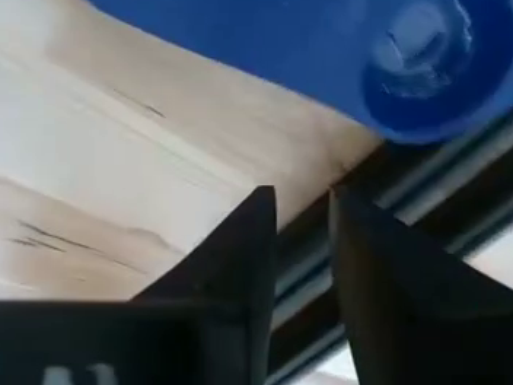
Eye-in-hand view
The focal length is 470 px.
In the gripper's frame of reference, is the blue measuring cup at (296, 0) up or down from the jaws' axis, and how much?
up 4.4cm
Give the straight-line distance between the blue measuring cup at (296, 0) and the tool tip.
5.1cm
